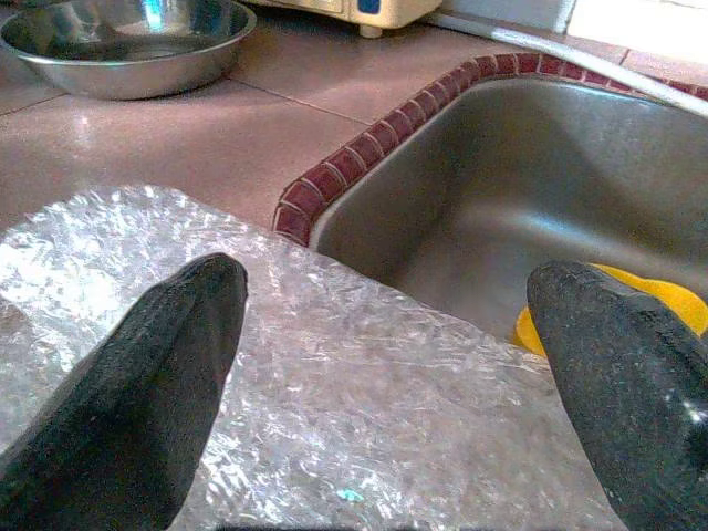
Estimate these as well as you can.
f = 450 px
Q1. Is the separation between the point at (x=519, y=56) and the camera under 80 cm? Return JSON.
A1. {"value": true}

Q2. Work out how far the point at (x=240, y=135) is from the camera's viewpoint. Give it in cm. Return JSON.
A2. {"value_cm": 25.0}

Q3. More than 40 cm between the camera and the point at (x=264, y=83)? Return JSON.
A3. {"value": false}

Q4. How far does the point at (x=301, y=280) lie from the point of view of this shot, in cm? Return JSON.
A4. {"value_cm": 12.4}

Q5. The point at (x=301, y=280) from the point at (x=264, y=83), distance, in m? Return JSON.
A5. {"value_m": 0.223}

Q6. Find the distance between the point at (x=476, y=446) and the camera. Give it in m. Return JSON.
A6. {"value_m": 0.094}

